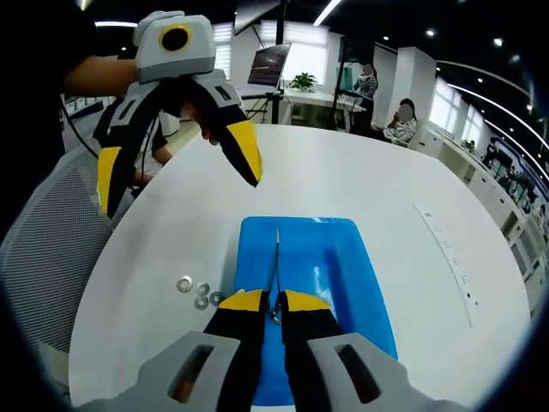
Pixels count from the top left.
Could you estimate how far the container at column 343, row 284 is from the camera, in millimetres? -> 179 millimetres
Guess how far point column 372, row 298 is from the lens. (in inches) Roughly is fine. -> 5 inches
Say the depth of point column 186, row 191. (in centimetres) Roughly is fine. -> 30 centimetres
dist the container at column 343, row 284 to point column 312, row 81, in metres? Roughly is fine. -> 3.24 metres
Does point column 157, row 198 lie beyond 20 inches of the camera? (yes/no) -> no
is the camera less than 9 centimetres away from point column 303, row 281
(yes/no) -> no
